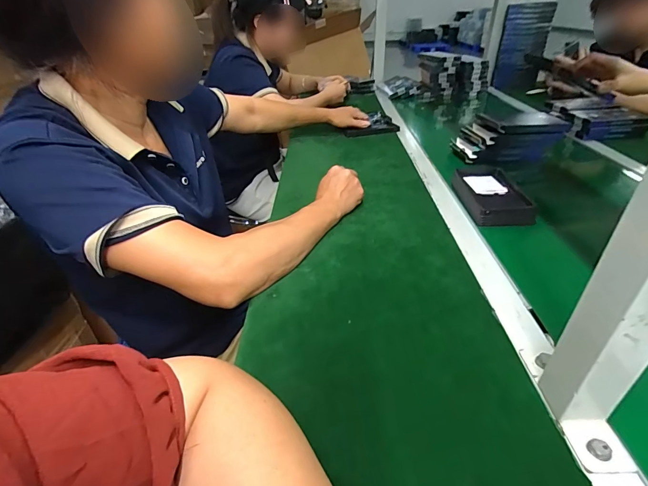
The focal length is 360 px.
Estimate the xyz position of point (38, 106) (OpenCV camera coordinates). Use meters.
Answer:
(-0.346, -0.165, 0.430)

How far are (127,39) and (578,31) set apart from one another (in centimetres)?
173.6

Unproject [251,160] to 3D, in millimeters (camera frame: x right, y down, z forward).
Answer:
(-260, -296, 1272)

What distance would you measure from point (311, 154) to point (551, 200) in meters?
0.612

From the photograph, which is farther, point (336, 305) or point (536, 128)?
point (536, 128)

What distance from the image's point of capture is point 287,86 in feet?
4.866

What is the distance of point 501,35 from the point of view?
4.761ft

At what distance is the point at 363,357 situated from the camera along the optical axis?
1.218 ft

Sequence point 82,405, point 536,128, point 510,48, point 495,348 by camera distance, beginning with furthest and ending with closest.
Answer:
point 510,48
point 536,128
point 495,348
point 82,405

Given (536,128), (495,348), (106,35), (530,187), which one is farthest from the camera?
(530,187)

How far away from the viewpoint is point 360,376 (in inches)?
13.87

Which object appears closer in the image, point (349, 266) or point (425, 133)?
point (349, 266)

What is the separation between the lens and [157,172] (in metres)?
0.532

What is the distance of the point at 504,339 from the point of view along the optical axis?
387 mm

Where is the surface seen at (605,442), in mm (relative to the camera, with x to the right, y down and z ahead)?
(230, 163, 290)

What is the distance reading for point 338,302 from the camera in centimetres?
44.3

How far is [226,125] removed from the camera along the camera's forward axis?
2.715 feet

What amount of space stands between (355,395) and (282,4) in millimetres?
1216

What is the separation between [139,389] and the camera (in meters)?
0.222

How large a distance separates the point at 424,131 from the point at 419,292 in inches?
47.37

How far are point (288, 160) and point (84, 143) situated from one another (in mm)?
503

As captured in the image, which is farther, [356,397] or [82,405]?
[356,397]

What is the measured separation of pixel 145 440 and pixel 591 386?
1.076 feet
